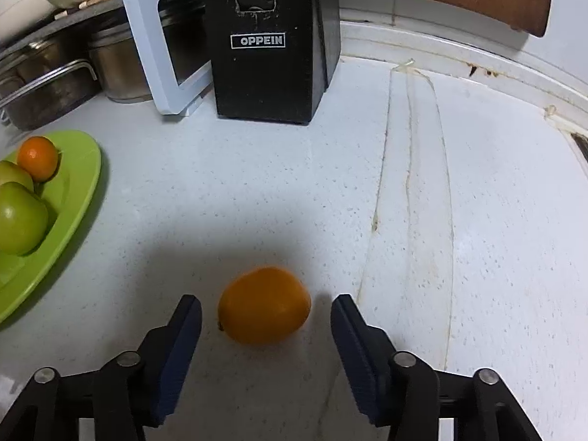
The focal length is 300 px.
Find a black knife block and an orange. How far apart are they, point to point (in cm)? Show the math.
Black knife block: at (279, 66), depth ≈ 19.9 cm
Orange: at (262, 306), depth ≈ 11.1 cm
Difference in the image plane ≈ 14.4 cm
Depth difference = 19.9 - 11.1 = 8.8 cm
Distance = sqrt(difference in the image plane^2 + depth difference^2) = sqrt(14.4^2 + 8.8^2) = 16.9 cm
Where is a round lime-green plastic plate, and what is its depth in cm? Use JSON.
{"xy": [75, 182], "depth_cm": 19.6}
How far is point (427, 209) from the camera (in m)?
0.166
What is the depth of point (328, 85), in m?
0.266
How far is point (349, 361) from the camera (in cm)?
8.8
